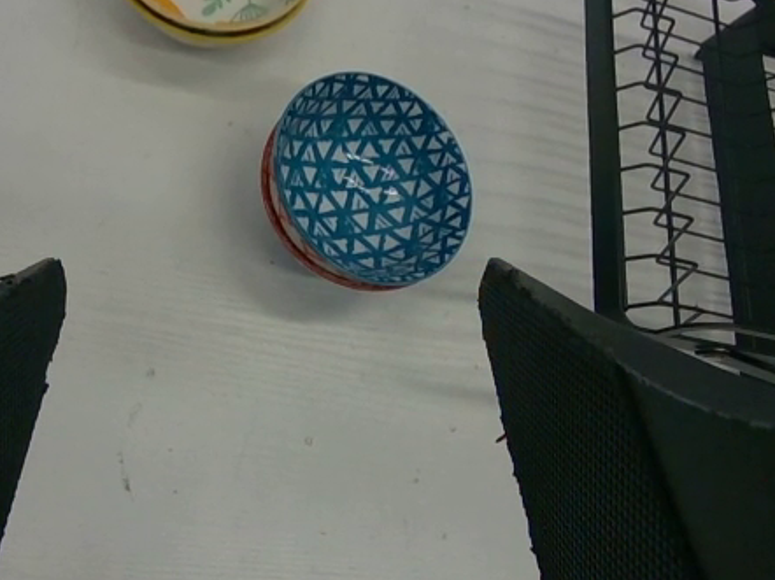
Of the dish rack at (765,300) and the blue bowl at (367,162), the manipulator's fingertips sit nearer to the blue bowl.
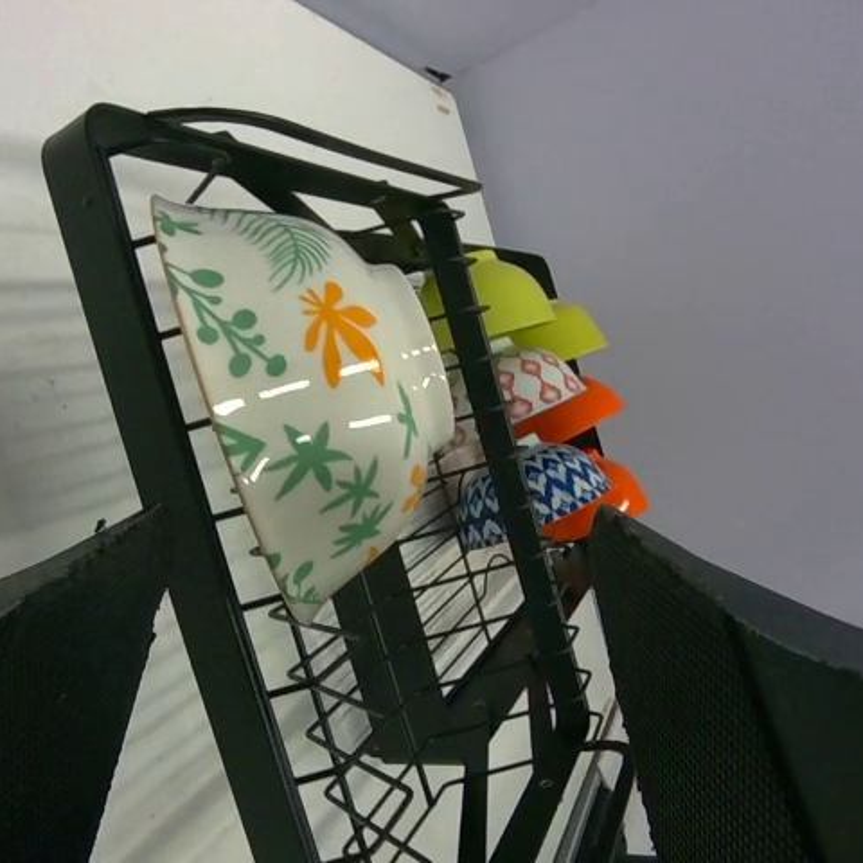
Of the rack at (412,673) and the bowl at (317,364), the manipulator's fingertips sit nearer to the bowl.
